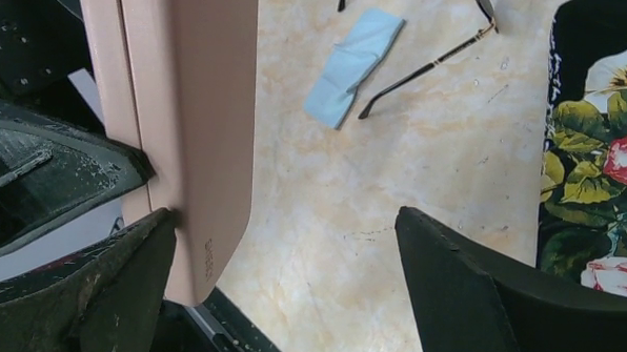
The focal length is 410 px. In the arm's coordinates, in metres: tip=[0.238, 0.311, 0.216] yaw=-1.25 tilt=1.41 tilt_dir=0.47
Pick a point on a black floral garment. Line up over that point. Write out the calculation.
Black floral garment: at (588, 186)
Spot straight below the gripper: (489, 288)
Error right in the image ≈ 0.076 m
Error up in the image ≈ 0.046 m
Image right, in the arm's axes = (cos(yaw), sin(yaw)) = (cos(-1.25), sin(-1.25)) = (0.315, -0.949)
Image up, in the arm's axes = (-sin(yaw), cos(yaw)) = (0.949, 0.315)
Move = error right · image right + error up · image up = 0.076 · (0.315, -0.949) + 0.046 · (0.949, 0.315) = (0.068, -0.058) m
Goal = tip + move = (0.238, 0.311) + (0.068, -0.058) = (0.306, 0.253) m
Length of the move = √(0.068² + (-0.058)²) = 0.089 m
Lined up before moving (within 0.02 m)? 0.089 ≥ 0.02, so no
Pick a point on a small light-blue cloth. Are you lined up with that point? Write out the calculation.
Small light-blue cloth: at (357, 56)
Spot straight below the gripper: (489, 288)
Error right in the image ≈ -0.079 m
Error up in the image ≈ 0.240 m
Image right, in the arm's axes = (cos(yaw), sin(yaw)) = (cos(-1.25), sin(-1.25)) = (0.315, -0.949)
Image up, in the arm's axes = (-sin(yaw), cos(yaw)) = (0.949, 0.315)
Move = error right · image right + error up · image up = -0.079 · (0.315, -0.949) + 0.240 · (0.949, 0.315) = (0.203, 0.151) m
Goal = tip + move = (0.238, 0.311) + (0.203, 0.151) = (0.441, 0.462) m
Length of the move = √(0.203² + 0.151²) = 0.253 m
Lined up (within 0.02 m)? 0.253 ≥ 0.02, so no
